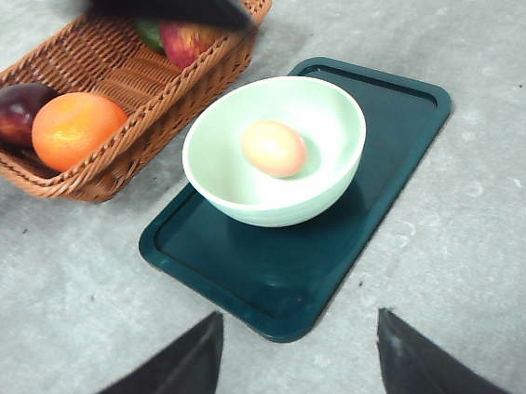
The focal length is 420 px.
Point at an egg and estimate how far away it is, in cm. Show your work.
Position in the image: (273, 146)
Endpoints: (245, 131), (304, 165)
Apparent size = sqrt((304 - 245)**2 + (165 - 131)**2) = 68 px
True size ~ 5.8 cm
Distance = focal length * true size / apparent size = 420 * 5.8 / 68 = 35.8 cm
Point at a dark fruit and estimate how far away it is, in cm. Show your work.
Position in the image: (20, 110)
Endpoints: (6, 140), (29, 83)
Apparent size = sqrt((29 - 6)**2 + (140 - 83)**2) = 61 px
True size ~ 5.5 cm
Distance = focal length * true size / apparent size = 420 * 5.5 / 61 = 37.9 cm
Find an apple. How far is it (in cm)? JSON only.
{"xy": [199, 38], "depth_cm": 39.2}
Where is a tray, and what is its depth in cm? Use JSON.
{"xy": [388, 139], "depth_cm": 36.4}
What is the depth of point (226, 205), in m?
0.274
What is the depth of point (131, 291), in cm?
32.4
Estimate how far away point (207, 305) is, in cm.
30.7
